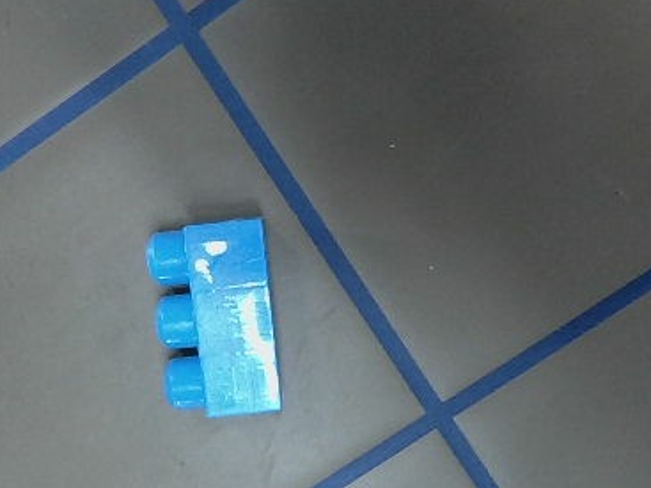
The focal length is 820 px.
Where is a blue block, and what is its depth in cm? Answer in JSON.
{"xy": [224, 320], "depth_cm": 39.5}
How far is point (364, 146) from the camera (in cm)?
41.5
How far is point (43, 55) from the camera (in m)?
0.405
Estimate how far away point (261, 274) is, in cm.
39.2
